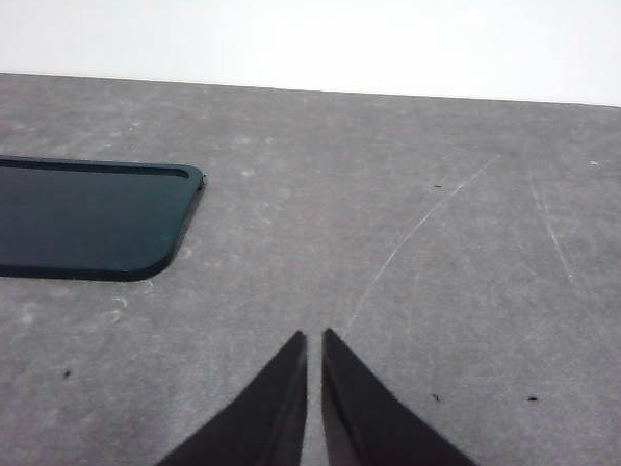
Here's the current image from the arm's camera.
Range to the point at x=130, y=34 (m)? 0.648
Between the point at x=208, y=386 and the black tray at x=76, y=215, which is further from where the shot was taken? black tray at x=76, y=215
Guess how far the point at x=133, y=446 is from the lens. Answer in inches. 8.5
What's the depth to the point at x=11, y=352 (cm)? 25.8
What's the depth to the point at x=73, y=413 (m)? 0.229
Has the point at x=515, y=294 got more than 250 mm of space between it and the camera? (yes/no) yes
